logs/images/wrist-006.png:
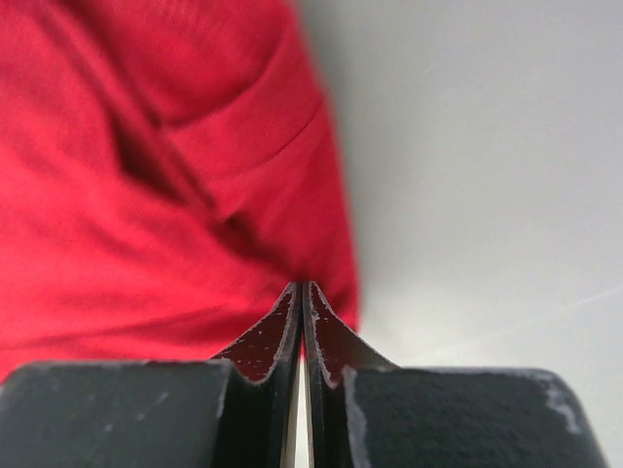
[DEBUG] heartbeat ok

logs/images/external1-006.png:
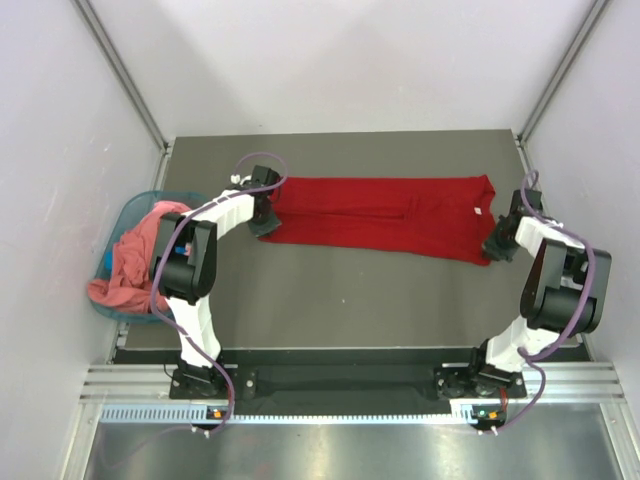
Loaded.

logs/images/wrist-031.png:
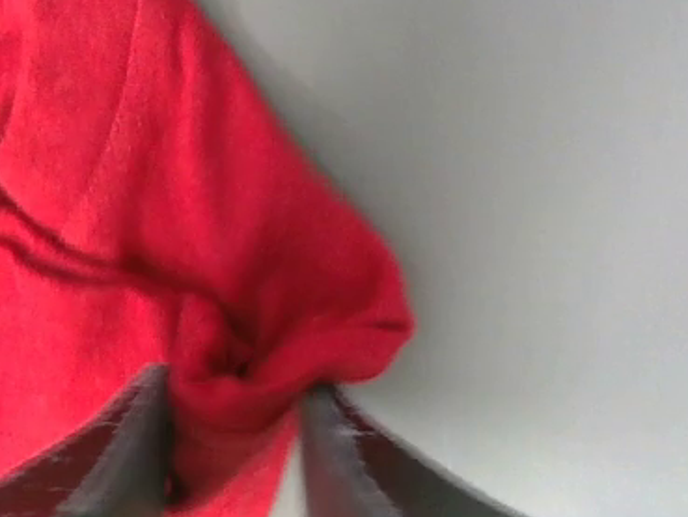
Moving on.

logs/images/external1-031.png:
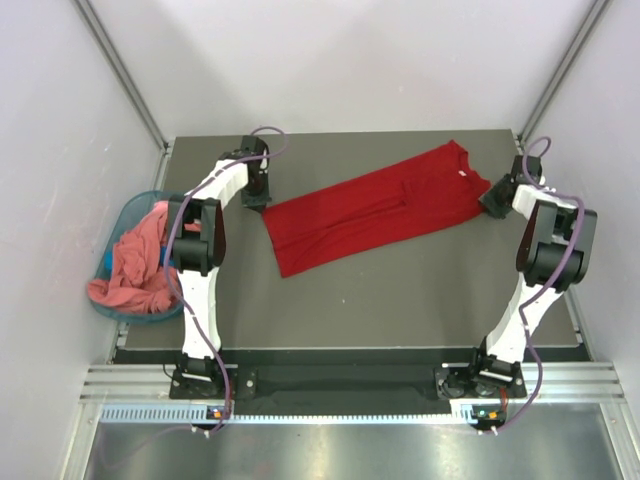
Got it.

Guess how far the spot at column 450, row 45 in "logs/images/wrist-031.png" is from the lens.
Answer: 129 millimetres
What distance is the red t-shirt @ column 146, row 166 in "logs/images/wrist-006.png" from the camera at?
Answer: 136 millimetres
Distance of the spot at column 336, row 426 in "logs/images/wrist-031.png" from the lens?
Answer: 109 millimetres
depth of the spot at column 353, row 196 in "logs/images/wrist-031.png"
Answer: 141 millimetres
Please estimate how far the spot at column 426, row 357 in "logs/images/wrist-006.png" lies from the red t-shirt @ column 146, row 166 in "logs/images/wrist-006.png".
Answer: 136 millimetres
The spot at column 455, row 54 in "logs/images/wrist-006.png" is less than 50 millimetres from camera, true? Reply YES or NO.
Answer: NO
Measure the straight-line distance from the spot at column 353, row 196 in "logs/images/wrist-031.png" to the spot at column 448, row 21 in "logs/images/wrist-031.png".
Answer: 35 millimetres
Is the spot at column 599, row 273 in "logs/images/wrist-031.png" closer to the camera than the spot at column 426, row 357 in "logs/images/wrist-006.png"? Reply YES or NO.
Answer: YES
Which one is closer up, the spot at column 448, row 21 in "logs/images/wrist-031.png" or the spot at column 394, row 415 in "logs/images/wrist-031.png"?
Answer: The spot at column 448, row 21 in "logs/images/wrist-031.png"
